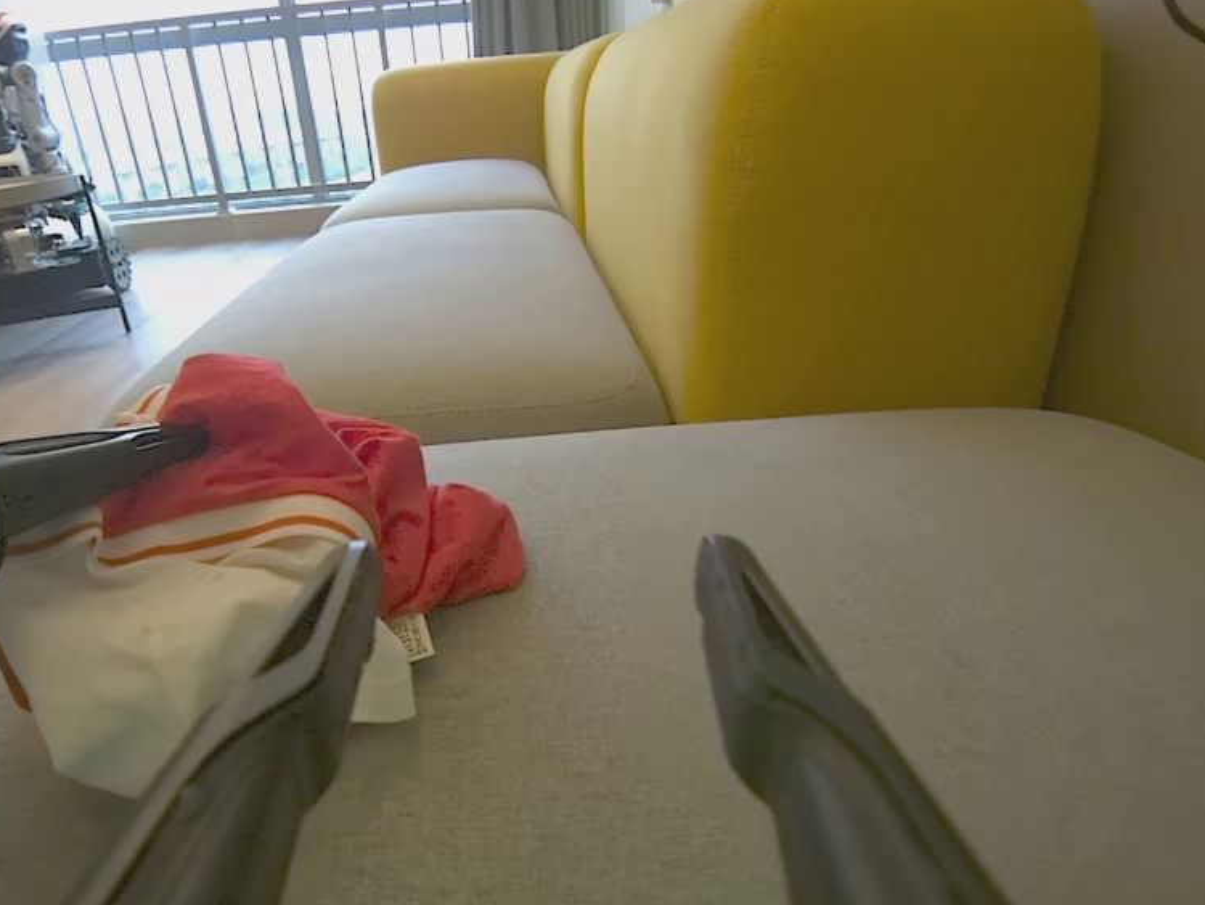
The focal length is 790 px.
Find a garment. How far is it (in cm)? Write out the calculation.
Position in the image: (140, 597)
Opposite edges: (2, 665), (413, 437)
Size in pixels = sqrt((413 - 2)^2 + (665 - 437)^2) = 470 px
Physical size ≈ 17.4 cm
Distance from the camera = focal length * physical size / size in pixels = 790 * 17.4 / 470 = 29.2 cm
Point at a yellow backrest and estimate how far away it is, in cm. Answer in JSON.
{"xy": [847, 111], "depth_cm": 58.8}
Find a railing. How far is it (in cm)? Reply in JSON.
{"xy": [211, 106], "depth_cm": 372.8}
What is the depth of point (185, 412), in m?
0.31
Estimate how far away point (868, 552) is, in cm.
37.7
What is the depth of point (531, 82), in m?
2.66
